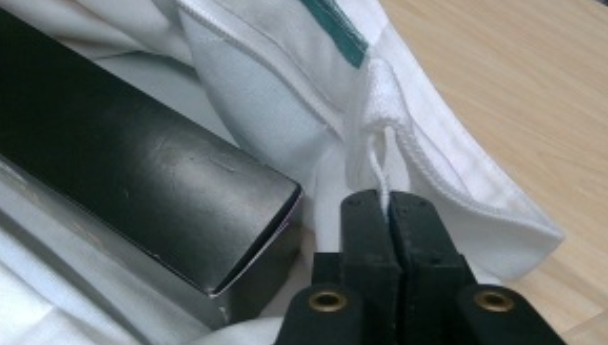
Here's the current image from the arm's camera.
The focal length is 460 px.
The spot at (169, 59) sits 263 millimeters from the camera.
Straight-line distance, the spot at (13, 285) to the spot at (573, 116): 289 millimeters.
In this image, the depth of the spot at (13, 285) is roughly 174 millimeters.
